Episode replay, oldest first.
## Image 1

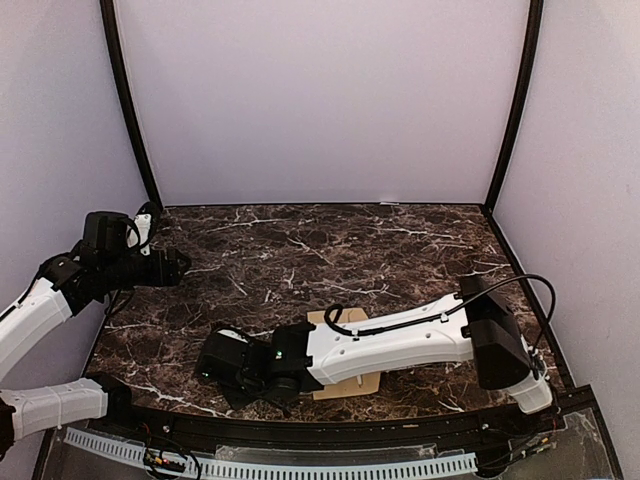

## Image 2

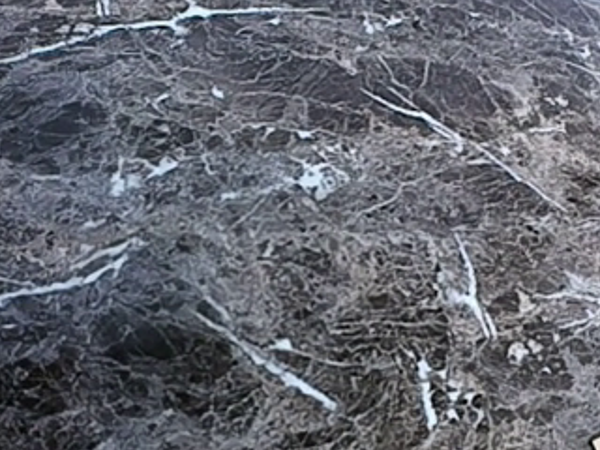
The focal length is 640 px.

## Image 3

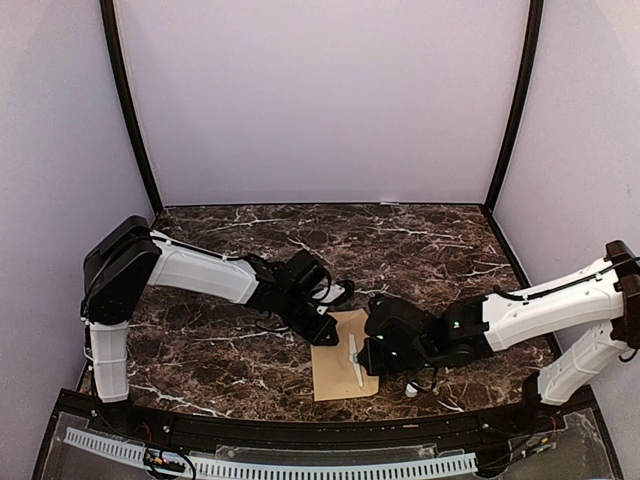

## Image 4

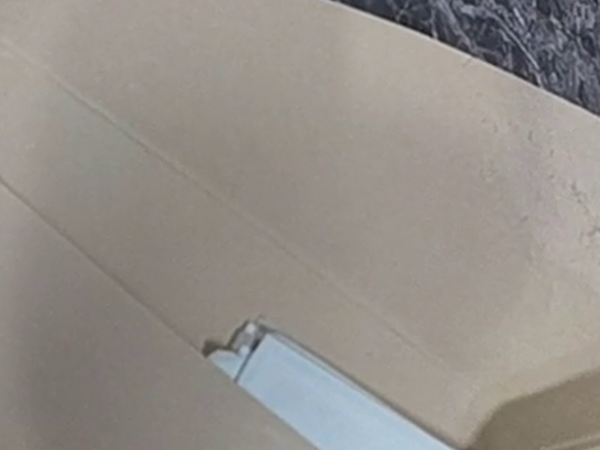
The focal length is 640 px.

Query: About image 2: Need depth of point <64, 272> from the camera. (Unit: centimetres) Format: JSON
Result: {"result_cm": 31.2}
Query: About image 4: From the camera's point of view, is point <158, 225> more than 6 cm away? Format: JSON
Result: {"result": true}
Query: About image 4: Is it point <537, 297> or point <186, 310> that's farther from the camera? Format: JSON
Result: {"result": "point <537, 297>"}
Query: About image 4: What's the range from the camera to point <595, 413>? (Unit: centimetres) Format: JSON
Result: {"result_cm": 13.3}
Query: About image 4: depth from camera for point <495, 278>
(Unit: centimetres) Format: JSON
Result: {"result_cm": 12.2}
